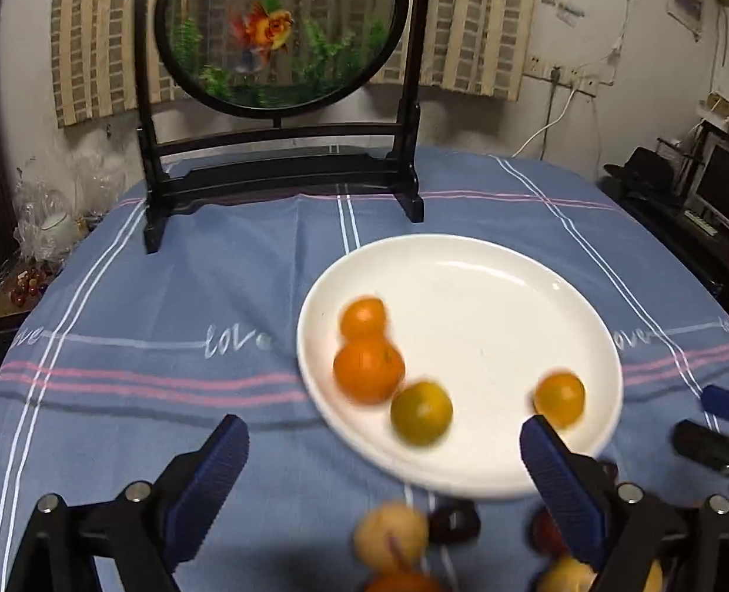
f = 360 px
**How far into the scene is the surface at [582, 579], counting from the camera?**
11.9 centimetres

**Could you work out the distance between the surface at [582, 579] and the surface at [458, 218]?**
41.6 centimetres

**Less than 50 centimetres from the camera: is that where the surface at [565, 106] is?**
no

**is the surface at [458, 218] further away than 18 centimetres from cam**
yes

**depth of the surface at [373, 123]**
43.7 centimetres

